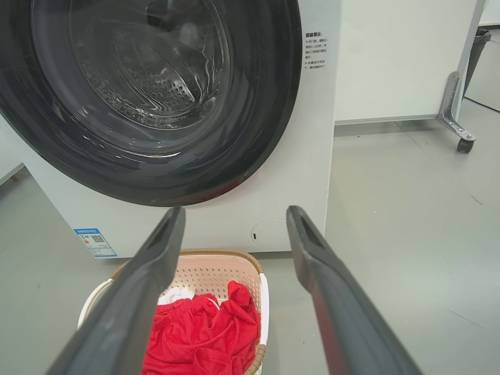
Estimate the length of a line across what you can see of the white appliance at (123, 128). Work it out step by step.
Actual span ≈ 62.5 cm
Endpoints: (4, 128), (333, 128)
Span in pixels = 333 - 4 = 329 px
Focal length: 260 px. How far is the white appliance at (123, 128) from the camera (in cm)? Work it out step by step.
Distance from the camera = focal length × actual span / span in pixels = 260 × 62.5 / 329 = 49.4 cm
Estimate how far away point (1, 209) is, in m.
1.064
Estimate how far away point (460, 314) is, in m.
0.485
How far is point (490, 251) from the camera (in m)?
0.586
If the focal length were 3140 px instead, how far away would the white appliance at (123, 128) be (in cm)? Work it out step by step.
Distance from the camera = focal length × actual span / span in pixels = 3140 × 62.5 / 329 = 596.5 cm
